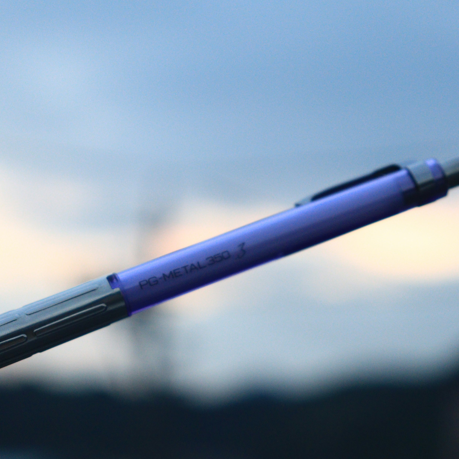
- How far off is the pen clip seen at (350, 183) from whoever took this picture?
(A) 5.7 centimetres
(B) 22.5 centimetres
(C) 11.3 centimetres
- C
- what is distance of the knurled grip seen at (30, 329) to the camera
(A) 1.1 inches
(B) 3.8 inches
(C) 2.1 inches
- B
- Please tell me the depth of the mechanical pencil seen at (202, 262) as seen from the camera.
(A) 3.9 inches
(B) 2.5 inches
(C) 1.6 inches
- A
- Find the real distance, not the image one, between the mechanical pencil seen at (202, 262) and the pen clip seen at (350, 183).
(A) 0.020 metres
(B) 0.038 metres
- B
